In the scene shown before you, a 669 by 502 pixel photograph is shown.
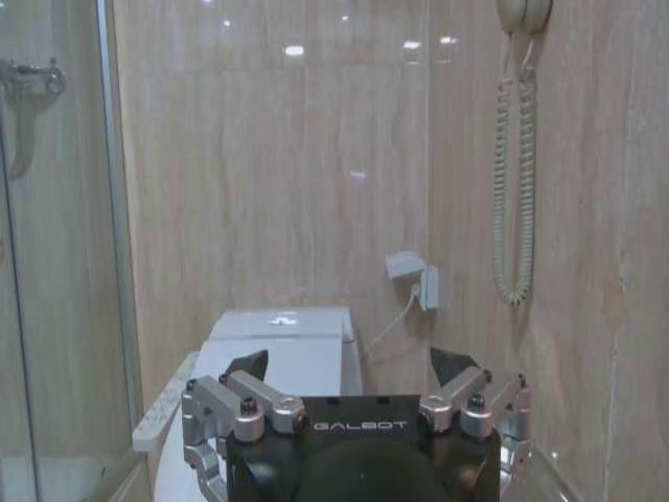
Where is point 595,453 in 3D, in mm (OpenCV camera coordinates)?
(285, 164, 369)

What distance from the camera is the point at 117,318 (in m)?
1.191

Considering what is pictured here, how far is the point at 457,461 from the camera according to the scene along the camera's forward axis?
0.129 m

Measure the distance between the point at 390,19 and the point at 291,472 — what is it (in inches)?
46.82

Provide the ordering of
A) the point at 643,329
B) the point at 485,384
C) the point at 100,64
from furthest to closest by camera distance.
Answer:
the point at 100,64
the point at 643,329
the point at 485,384

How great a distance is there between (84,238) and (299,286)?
0.721m

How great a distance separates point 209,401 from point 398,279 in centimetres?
105.9

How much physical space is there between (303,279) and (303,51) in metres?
0.576

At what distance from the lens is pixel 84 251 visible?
1.103 m

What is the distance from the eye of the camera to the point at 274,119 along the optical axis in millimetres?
1138

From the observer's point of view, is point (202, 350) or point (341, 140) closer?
point (202, 350)

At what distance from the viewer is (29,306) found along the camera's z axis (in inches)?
34.57

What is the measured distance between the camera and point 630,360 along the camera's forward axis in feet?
1.072

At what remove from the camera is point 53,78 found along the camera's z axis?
101.4 centimetres

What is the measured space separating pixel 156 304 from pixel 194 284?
0.159 metres

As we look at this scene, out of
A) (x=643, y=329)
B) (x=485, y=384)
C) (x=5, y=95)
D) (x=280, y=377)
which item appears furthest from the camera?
(x=5, y=95)

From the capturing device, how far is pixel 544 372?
1.536ft

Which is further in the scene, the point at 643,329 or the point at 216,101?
the point at 216,101

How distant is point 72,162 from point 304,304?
823 millimetres

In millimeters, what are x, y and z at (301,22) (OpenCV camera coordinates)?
(-121, -580, 1110)

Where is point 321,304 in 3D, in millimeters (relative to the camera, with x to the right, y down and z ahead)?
(-59, 129, 1199)

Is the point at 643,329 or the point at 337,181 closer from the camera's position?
the point at 643,329

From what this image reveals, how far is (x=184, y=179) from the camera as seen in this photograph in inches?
45.89
